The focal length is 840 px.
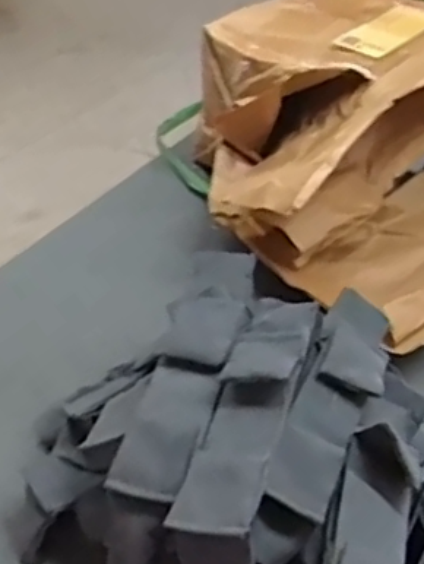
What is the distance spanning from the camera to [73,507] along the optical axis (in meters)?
0.585

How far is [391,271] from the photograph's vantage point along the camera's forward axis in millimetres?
796

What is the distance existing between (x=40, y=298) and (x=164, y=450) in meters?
0.331

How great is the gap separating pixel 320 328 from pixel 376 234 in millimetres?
258

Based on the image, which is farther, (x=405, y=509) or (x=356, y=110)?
(x=356, y=110)

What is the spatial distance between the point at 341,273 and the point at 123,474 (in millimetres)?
348

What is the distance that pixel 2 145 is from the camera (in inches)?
88.61

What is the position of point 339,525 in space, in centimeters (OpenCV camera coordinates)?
(7.6, 14.3, 50.4)

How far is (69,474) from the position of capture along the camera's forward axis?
604 mm

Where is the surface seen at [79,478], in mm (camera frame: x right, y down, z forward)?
(-90, 134, 601)

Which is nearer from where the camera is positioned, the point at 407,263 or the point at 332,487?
the point at 332,487

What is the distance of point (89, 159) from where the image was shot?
2.395m

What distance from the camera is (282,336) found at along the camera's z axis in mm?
559

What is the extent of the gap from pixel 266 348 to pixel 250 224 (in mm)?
250

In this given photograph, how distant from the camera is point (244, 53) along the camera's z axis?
0.842m

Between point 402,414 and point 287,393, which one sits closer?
point 287,393

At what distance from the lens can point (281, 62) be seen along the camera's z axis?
803mm

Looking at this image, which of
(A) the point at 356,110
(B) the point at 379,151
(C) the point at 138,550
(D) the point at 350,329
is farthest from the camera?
(B) the point at 379,151

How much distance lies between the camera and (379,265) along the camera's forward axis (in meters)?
0.797

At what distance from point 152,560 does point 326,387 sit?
0.507ft

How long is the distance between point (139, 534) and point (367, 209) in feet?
1.314

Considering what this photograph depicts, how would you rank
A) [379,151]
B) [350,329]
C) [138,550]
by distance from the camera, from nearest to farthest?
[138,550] → [350,329] → [379,151]

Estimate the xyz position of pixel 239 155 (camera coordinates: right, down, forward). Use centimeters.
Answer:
(2.8, -13.3, 87.1)
